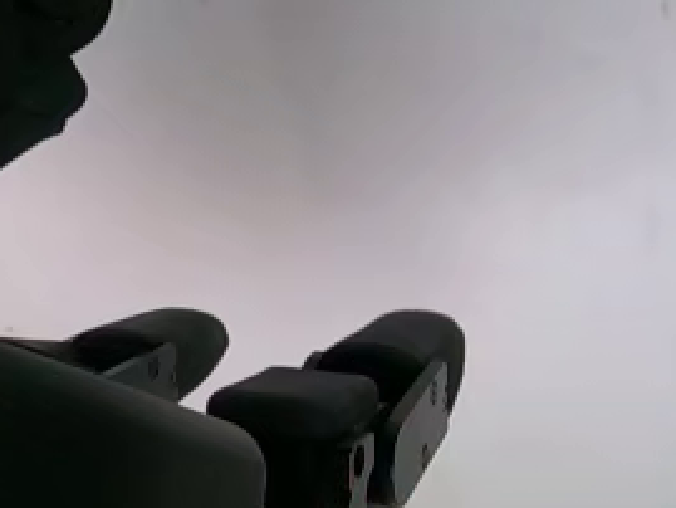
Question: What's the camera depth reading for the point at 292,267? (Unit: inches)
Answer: 14.0

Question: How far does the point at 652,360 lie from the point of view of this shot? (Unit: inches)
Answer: 14.9

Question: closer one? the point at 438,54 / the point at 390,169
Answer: point at 438,54

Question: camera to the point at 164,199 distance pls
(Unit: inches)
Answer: 12.9

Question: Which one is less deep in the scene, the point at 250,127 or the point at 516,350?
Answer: point at 250,127

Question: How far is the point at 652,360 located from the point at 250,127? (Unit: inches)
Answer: 7.0

